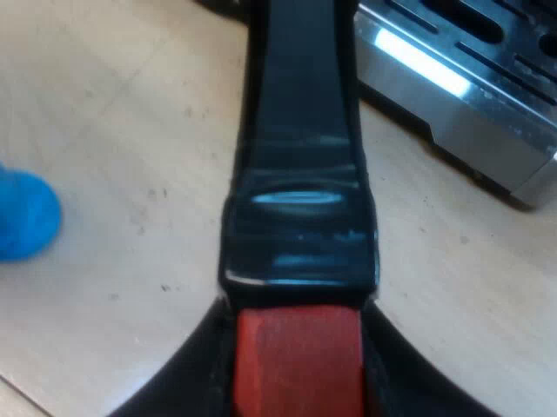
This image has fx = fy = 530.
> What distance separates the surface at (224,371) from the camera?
8.0 cm
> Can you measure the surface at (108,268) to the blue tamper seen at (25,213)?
5.0 cm
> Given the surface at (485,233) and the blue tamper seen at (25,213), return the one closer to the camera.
The blue tamper seen at (25,213)
